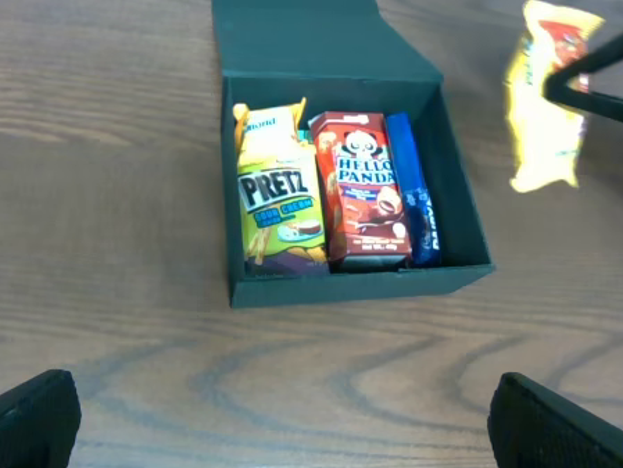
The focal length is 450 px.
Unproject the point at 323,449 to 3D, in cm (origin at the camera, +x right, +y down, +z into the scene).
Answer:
(0.9, 16.9, 35.3)

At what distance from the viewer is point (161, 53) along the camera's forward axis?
464mm

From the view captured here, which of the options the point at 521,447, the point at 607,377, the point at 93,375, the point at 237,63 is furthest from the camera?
the point at 607,377

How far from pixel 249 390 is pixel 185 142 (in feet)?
0.78

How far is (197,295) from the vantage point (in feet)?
1.24

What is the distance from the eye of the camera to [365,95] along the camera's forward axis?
16.44 inches

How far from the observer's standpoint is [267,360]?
369 mm

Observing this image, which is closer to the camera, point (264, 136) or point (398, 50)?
point (264, 136)

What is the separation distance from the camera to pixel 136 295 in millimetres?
366

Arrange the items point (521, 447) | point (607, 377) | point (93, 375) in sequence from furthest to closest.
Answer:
point (607, 377) → point (93, 375) → point (521, 447)

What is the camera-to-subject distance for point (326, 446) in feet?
1.16

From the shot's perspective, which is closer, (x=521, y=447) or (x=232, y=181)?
(x=521, y=447)

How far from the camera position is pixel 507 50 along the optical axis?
573 millimetres

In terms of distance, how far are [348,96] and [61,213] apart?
0.28 m

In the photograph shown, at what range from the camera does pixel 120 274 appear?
369 millimetres

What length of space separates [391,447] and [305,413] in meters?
0.07

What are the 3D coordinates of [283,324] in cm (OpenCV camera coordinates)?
(-2.4, 7.7, 38.3)

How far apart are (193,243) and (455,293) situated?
24.6cm

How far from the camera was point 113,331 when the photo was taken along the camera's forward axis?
0.35m

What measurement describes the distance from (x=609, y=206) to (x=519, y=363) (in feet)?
0.73

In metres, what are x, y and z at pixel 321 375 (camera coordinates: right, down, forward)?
(0.007, 0.117, 0.374)

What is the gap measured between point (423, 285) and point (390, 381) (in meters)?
0.09

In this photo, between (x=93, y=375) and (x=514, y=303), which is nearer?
(x=93, y=375)
